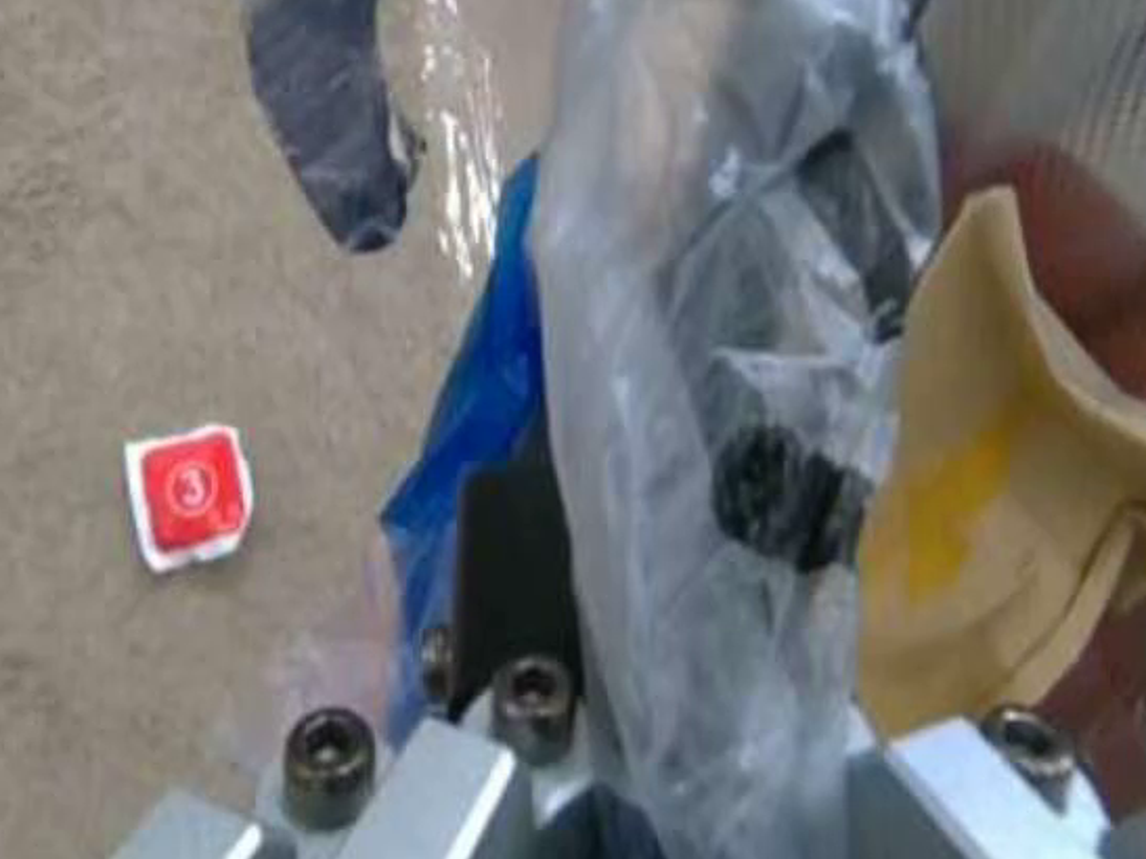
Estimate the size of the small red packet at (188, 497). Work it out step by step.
True span ≈ 4.9 cm
Opposite edges: (132, 511), (250, 483)
Apparent span = √((250 − 132)² + (511 − 483)²) = 121 px
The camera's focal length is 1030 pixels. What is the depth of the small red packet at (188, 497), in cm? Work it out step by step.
Depth = focal length × true span ÷ apparent span = 1030 × 4.9 ÷ 121 = 41.7 cm
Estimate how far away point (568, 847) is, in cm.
9.2
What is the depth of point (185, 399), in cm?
44.6
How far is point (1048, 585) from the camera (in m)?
0.184
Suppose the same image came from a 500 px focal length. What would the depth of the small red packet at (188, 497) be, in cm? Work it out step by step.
Depth = focal length × true span ÷ apparent span = 500 × 4.9 ÷ 121 = 20.2 cm
